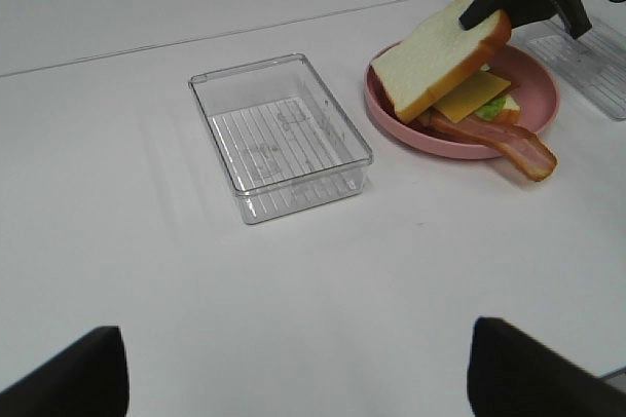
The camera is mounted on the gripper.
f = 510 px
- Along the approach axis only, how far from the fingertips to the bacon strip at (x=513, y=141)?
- About 38.4 centimeters.
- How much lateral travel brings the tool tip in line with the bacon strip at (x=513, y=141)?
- 21.6 centimeters to the right.
